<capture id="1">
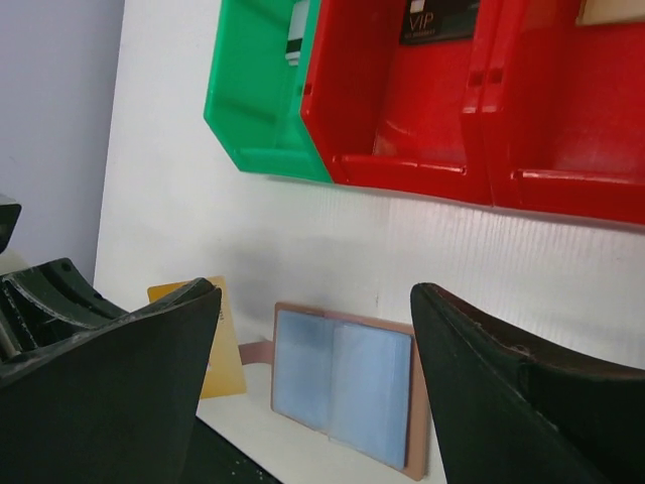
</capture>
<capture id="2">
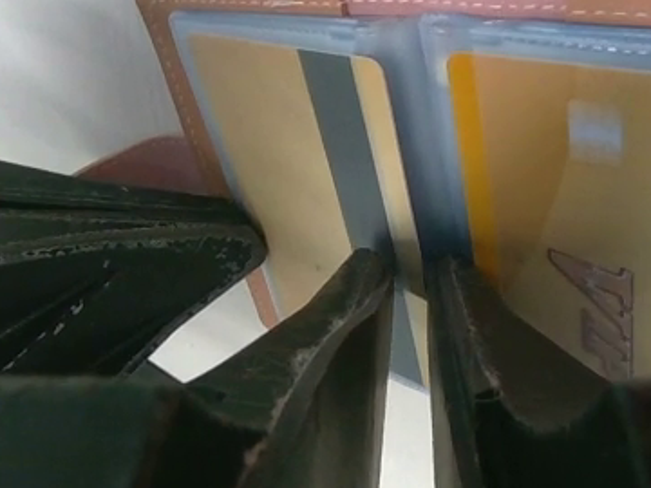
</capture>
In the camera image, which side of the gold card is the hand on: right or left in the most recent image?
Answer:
Left
